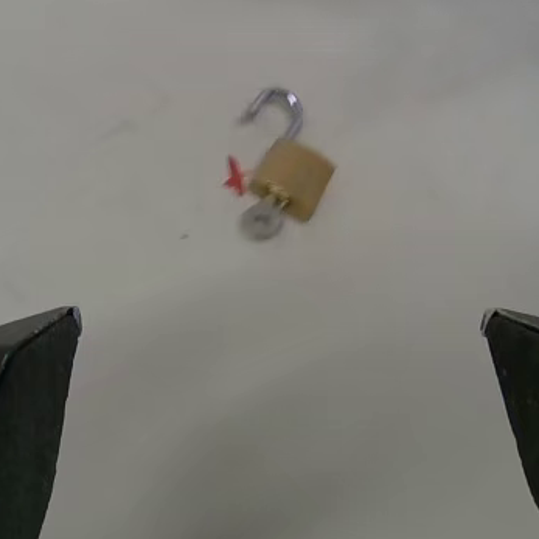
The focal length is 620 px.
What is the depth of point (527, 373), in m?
0.09
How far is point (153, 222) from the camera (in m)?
0.19
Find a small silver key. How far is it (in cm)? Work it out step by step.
Pixel: (261, 222)
Edges: (241, 218), (283, 218)
Apparent span = 283 - 241 = 42 px
True span ≈ 1.4 cm
Distance from the camera = focal length · true span / apparent span = 620 · 1.4 / 42 = 20.7 cm
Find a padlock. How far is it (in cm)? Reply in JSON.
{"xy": [292, 176], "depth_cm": 20.9}
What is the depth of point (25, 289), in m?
0.17
